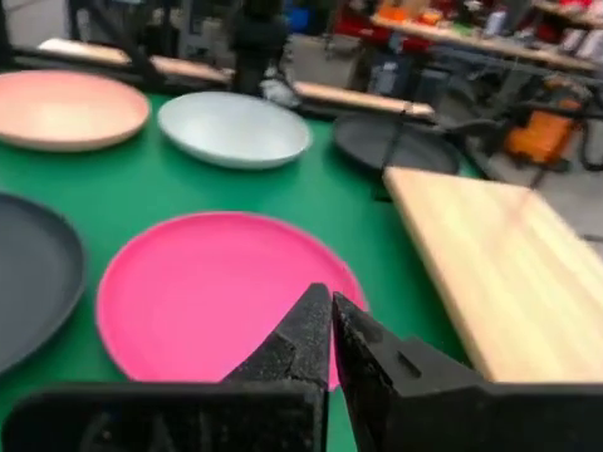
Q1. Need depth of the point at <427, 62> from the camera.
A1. The depth is 2.78 metres.

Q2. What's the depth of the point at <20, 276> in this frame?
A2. The point at <20, 276> sits about 0.28 metres away.

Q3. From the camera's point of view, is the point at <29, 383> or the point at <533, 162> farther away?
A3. The point at <533, 162> lies farther out.

